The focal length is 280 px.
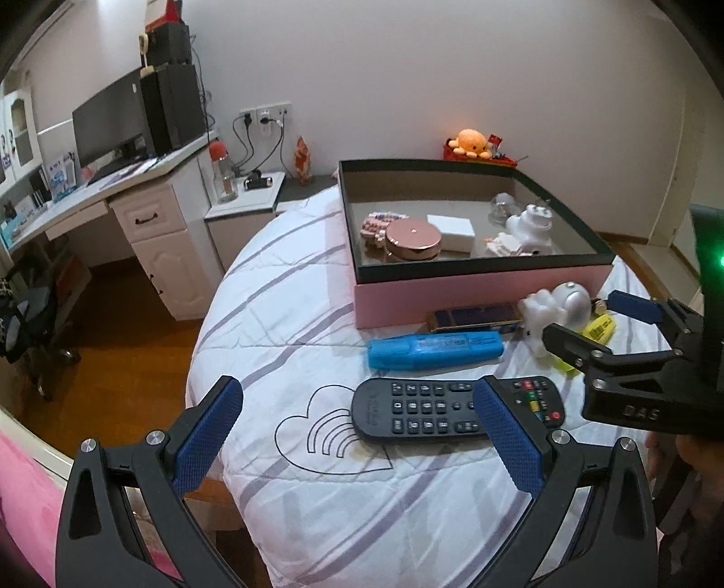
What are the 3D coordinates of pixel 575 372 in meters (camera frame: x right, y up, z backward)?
(0.179, -0.061, -0.168)

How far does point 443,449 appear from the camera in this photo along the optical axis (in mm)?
141

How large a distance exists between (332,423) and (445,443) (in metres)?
0.07

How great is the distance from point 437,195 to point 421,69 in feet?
3.44

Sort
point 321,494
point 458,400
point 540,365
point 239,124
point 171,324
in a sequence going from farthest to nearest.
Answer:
point 171,324
point 239,124
point 540,365
point 458,400
point 321,494

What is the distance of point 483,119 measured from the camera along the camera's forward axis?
3.552 ft

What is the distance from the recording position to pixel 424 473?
0.13 meters

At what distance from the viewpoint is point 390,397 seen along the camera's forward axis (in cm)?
15.6

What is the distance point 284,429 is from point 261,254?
0.620ft

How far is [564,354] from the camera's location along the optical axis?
0.403ft

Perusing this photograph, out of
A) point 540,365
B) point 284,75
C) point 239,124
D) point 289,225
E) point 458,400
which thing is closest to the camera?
point 458,400

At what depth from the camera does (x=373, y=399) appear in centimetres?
15.6

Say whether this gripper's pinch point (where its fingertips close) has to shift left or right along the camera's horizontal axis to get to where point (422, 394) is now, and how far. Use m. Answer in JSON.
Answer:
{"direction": "right", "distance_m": 0.041}

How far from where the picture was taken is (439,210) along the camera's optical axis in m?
0.34

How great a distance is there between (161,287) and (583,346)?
127.8cm

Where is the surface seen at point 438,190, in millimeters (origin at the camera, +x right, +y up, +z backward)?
(119, 152, -363)

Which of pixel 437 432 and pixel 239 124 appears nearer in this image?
pixel 437 432

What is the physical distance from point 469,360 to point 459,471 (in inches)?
3.08

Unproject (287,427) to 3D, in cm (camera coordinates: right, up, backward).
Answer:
(-4.1, -7.9, -15.3)

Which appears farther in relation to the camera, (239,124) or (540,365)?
(239,124)

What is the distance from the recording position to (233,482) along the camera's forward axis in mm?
129

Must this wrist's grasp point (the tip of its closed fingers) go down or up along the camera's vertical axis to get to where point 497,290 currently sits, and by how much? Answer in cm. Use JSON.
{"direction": "up", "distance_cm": 4.0}

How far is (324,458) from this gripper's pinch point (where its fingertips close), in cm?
6.0

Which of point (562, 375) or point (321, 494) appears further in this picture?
point (562, 375)

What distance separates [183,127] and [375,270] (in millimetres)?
1104

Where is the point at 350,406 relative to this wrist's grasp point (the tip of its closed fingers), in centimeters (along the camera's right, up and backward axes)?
(-0.3, -3.2, -3.2)

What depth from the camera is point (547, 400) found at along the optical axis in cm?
14.6
